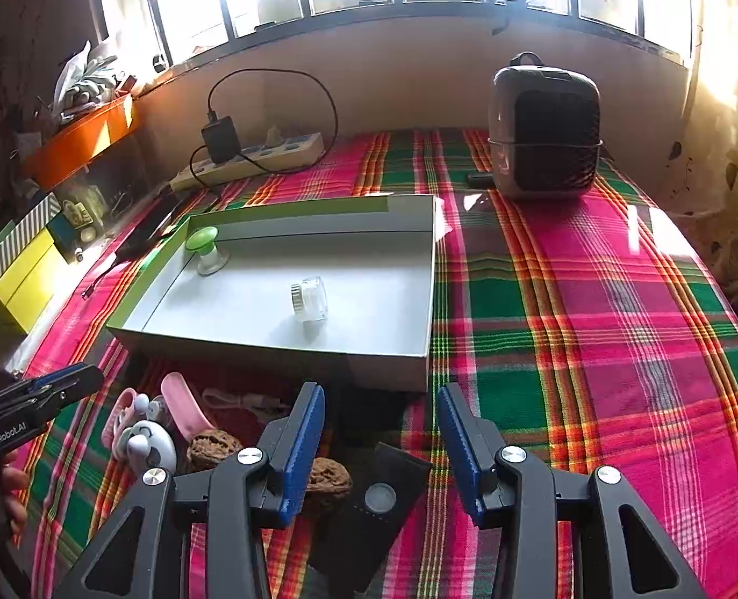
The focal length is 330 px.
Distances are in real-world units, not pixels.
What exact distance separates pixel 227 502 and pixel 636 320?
0.812 feet

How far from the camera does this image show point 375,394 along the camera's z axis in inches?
6.81

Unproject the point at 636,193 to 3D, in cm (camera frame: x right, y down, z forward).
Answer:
(32.5, -13.4, 29.2)

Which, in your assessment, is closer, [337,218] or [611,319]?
[611,319]

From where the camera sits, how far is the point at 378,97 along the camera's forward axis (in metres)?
0.452

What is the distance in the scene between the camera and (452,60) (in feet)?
1.277

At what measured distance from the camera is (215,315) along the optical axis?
9.30 inches

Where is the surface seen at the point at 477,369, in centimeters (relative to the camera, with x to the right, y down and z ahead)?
(6.0, 3.8, 17.3)

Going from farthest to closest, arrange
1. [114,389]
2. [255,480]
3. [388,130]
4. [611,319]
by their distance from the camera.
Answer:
[388,130], [114,389], [611,319], [255,480]

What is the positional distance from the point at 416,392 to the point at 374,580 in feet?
0.329

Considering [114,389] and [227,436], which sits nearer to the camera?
[227,436]

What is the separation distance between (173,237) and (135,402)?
0.580ft

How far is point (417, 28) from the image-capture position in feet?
1.185

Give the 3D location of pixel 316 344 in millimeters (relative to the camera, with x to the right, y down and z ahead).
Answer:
(-32, 28, 203)

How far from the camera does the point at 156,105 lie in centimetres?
45.9

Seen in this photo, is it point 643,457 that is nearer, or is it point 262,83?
point 643,457

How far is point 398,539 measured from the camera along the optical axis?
119 mm

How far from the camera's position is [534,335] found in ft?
0.592

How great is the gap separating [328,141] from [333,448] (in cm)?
47.2

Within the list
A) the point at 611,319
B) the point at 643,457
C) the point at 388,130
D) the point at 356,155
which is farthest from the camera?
the point at 388,130

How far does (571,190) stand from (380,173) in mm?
214

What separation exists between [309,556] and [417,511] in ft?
0.183

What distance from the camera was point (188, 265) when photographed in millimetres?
291
